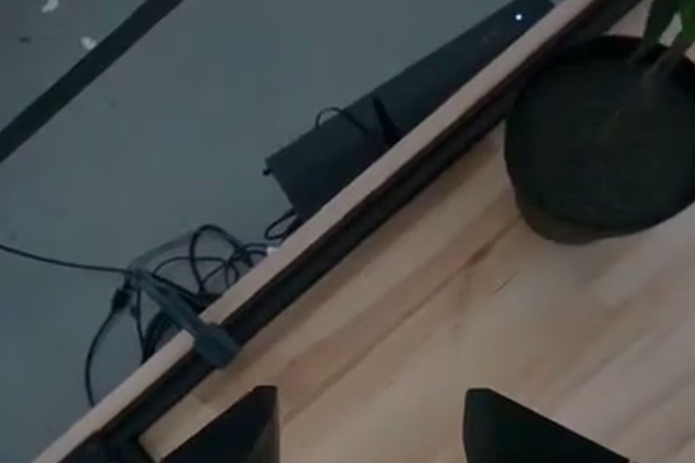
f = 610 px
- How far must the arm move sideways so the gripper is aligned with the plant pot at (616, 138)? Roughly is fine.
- 17 cm right
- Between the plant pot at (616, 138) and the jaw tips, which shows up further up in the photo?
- the plant pot at (616, 138)
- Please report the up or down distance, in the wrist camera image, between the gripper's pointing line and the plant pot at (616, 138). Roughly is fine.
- 3 cm up
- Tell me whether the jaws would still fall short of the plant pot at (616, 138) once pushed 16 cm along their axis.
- yes
